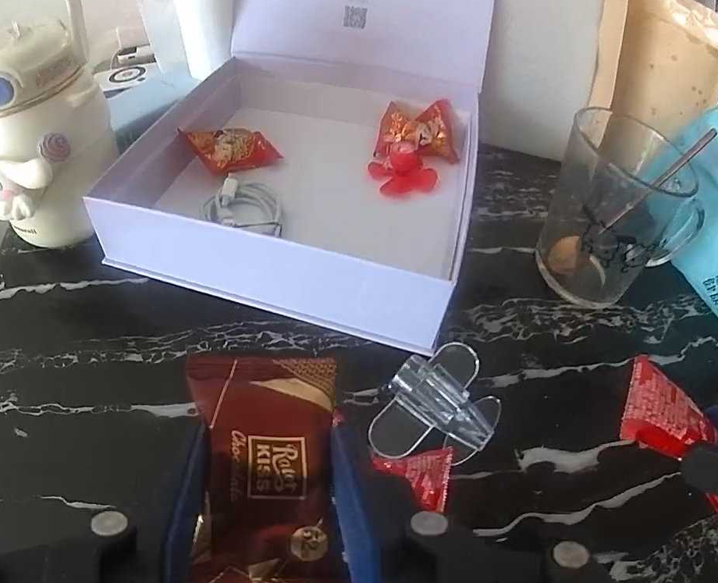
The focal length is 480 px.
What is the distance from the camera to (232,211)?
1.061ft

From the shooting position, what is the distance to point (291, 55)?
0.379 metres

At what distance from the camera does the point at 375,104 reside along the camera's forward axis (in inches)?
15.51

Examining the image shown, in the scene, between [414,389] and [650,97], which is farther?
[650,97]

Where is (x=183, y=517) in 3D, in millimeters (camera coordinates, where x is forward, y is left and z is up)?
(74, 30, -40)

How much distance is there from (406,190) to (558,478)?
22.6 centimetres

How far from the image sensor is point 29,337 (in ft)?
0.810

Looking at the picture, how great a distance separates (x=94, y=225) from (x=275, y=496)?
0.774 ft

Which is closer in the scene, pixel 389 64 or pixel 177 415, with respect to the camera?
pixel 177 415

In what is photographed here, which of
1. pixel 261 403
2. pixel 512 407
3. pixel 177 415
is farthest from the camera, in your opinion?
pixel 512 407

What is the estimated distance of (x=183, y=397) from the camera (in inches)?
9.29

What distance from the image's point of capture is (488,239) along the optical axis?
335mm

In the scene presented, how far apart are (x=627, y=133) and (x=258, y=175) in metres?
0.271

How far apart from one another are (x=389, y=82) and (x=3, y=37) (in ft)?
0.965

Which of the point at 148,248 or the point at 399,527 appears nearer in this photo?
the point at 399,527

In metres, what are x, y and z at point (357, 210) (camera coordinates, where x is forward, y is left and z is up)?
(0.338, 0.000, 0.057)

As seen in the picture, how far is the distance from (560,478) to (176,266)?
251mm

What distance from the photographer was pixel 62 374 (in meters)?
0.235

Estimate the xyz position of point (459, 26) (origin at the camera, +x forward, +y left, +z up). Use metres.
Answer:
(0.340, -0.089, 0.210)

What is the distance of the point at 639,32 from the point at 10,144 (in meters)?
0.473

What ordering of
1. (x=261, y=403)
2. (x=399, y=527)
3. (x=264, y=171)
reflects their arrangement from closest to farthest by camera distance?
(x=399, y=527) → (x=261, y=403) → (x=264, y=171)

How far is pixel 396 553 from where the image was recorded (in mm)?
69

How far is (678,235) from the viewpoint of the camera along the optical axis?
274 millimetres
